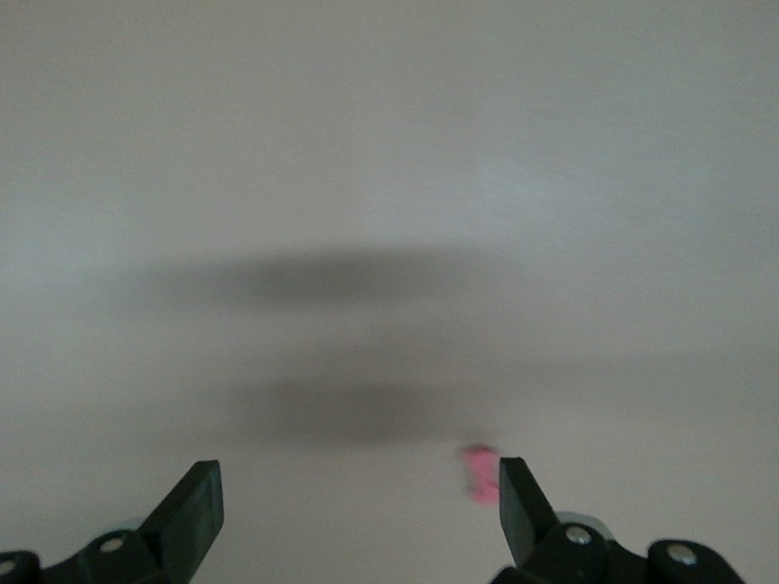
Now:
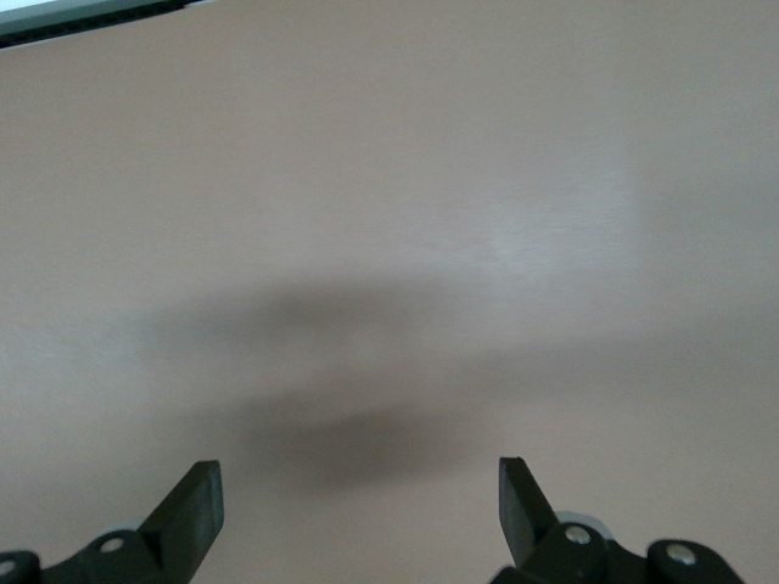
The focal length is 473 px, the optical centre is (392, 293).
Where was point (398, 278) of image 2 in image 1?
[260, 105]
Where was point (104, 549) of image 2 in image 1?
on the gripper
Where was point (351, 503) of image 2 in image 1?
[202, 311]
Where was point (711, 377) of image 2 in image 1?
[542, 229]
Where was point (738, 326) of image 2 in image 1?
[574, 182]
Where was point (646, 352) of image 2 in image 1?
[484, 198]
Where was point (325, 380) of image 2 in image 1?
[188, 196]
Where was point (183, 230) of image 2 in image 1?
[69, 42]
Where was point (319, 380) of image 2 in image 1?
[182, 195]
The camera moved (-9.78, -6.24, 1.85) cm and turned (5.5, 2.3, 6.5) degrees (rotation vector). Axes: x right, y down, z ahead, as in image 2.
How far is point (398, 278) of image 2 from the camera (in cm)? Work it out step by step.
Same point in image 1: (260, 105)
Lens distortion: small
Without the rotation = (260, 105) rotated by (-5.5, -2.3, -6.5) degrees = (226, 170)
Parallax in x = 226 - 398 = -172 px
Pixels from centre = 226 - 392 = -166 px
Depth = (focal length × move right - pixels from centre × move ahead) / parallax = (473 × (-9.78) - (-166) × 1.85) / (-172) = (-4625.94 - (-307.1)) / (-172) = -4318.84 / (-172) = 25.1 cm
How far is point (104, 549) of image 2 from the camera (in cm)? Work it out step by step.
Same point in image 1: it moves with the camera, so can't triangulate
Depth by eye ≈ 10.1 cm
